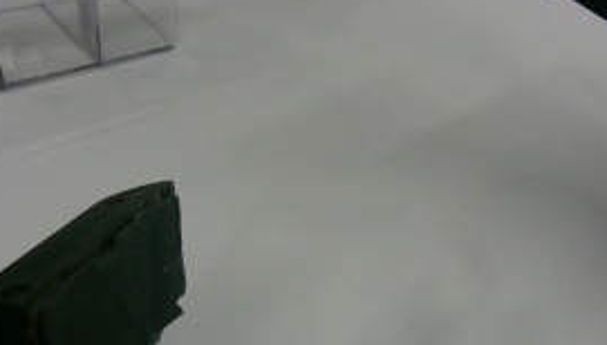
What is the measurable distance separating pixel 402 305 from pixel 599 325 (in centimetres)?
9.4

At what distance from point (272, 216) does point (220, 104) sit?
0.240ft

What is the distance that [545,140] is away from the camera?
29.0 cm

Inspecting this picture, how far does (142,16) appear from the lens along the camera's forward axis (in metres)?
0.248

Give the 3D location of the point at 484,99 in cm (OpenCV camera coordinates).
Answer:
(11.8, -4.8, 30.6)

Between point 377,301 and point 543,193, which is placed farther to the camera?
point 543,193

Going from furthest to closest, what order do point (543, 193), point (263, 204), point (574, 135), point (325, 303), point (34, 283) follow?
1. point (574, 135)
2. point (543, 193)
3. point (263, 204)
4. point (325, 303)
5. point (34, 283)

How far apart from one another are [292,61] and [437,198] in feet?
0.392

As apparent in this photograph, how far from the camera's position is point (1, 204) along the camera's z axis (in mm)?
189

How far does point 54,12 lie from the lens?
21.9 cm

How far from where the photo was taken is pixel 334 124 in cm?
25.8

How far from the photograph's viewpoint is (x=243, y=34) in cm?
29.8

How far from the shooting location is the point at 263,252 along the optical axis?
0.194 m

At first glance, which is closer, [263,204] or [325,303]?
[325,303]

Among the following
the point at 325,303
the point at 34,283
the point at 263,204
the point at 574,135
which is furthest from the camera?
the point at 574,135

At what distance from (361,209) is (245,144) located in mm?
63

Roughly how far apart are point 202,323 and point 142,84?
131mm

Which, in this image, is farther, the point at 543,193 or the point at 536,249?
the point at 543,193

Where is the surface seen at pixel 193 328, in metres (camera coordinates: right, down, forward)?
(-0.036, 0.052, 0.168)

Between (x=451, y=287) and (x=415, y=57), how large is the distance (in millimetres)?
178

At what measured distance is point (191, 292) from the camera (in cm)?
17.7

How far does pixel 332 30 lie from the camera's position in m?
0.324

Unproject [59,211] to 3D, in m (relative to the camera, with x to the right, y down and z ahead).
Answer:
(-0.088, 0.015, 0.191)
